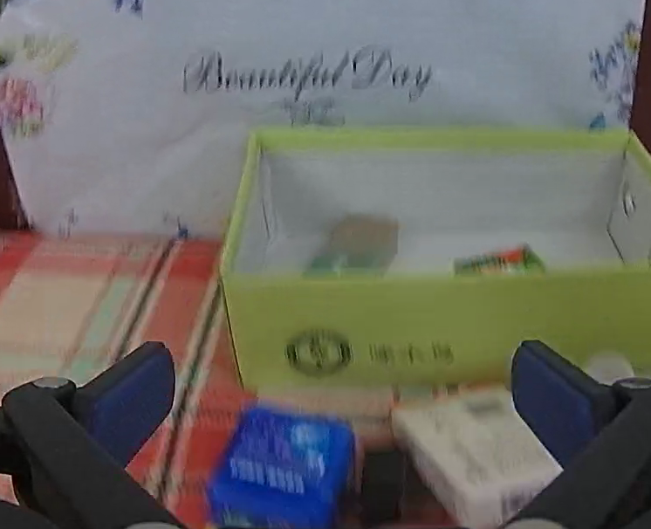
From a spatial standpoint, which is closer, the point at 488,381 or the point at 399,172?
the point at 488,381

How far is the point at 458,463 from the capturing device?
0.904ft

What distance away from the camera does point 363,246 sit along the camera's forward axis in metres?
0.46

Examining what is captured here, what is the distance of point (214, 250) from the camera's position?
0.49 metres

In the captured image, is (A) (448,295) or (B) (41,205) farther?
(B) (41,205)

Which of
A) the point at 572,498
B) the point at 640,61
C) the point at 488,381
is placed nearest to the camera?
the point at 572,498

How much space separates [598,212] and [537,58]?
5.18 inches

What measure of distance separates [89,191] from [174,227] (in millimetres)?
74

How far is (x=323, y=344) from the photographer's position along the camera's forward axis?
349mm

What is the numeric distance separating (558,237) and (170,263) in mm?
293

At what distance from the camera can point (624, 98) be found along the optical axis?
432mm

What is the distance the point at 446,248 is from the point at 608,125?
0.15 m

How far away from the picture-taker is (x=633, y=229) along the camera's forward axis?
0.43 metres

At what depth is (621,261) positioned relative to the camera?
1.473 feet

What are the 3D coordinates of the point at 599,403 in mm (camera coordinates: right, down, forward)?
(47, 25, 104)

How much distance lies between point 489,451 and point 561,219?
0.25 meters

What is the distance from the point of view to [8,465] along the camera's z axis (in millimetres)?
92

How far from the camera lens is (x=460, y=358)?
0.36 meters

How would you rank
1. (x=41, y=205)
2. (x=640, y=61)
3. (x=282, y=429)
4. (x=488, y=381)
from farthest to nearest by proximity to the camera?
(x=41, y=205) → (x=640, y=61) → (x=488, y=381) → (x=282, y=429)

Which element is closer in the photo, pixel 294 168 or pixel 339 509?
pixel 339 509

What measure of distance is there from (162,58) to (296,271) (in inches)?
6.94

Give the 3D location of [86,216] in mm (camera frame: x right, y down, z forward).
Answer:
(-195, -36, 506)

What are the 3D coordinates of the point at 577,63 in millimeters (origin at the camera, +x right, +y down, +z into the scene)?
(178, -139, 418)
